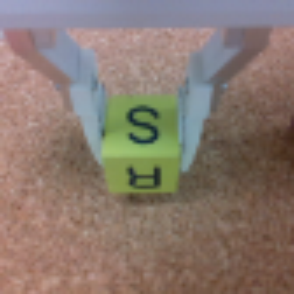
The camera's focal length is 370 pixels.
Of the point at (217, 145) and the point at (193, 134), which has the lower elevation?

the point at (217, 145)

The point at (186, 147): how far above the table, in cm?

3.0 cm

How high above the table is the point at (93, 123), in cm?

4.8 cm

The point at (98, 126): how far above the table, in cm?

4.6 cm

